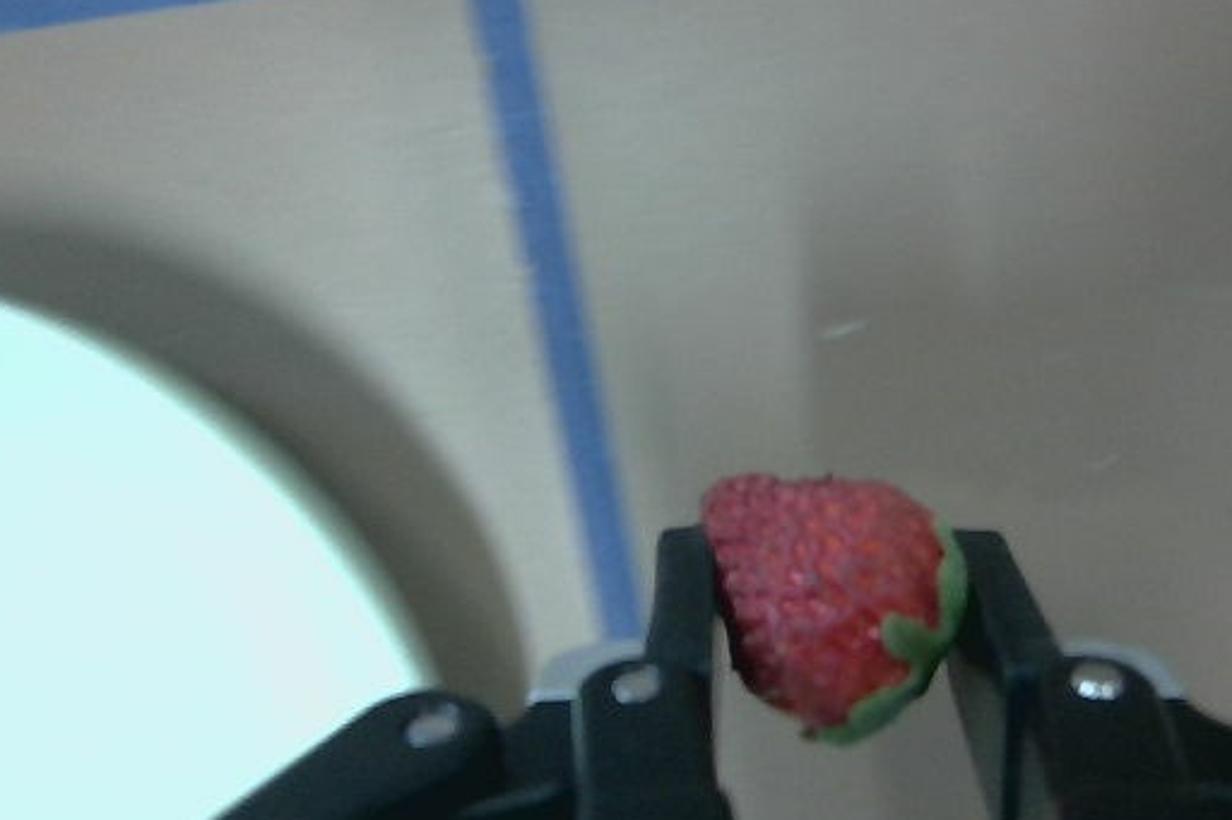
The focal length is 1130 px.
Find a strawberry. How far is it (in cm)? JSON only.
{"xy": [840, 573], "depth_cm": 13.7}
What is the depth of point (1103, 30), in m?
0.171
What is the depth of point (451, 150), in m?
0.185
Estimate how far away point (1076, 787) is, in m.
0.088
